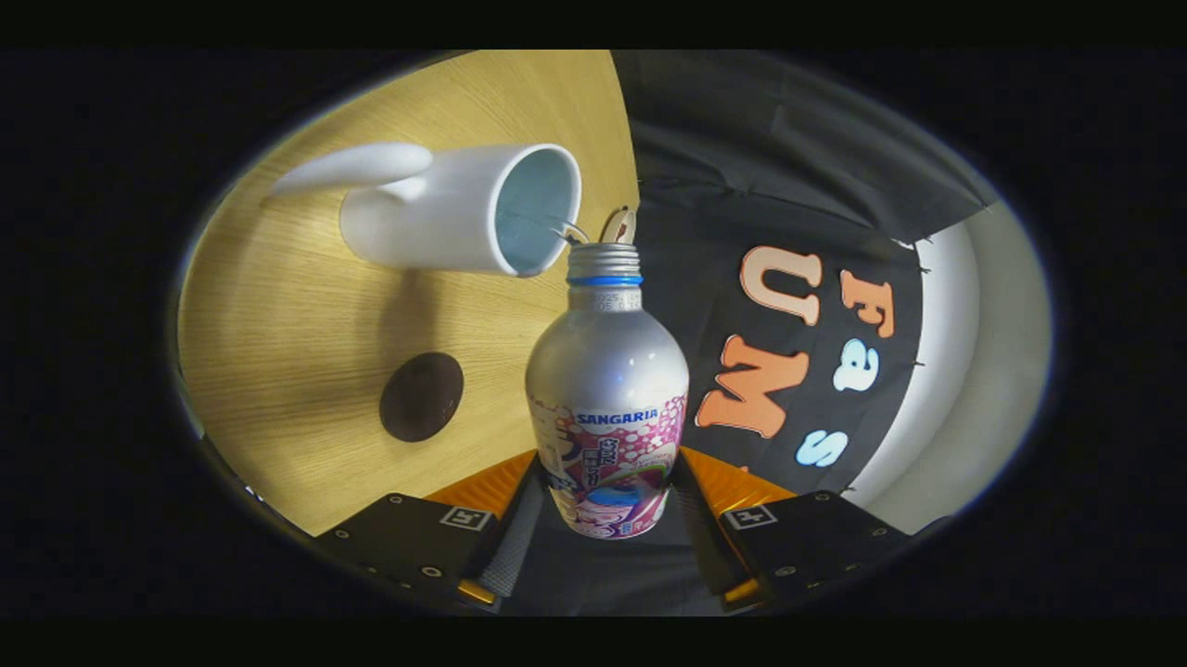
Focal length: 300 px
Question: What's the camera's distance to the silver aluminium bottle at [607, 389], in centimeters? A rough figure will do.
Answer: 10cm

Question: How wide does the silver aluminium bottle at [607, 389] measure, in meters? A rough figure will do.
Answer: 0.06m

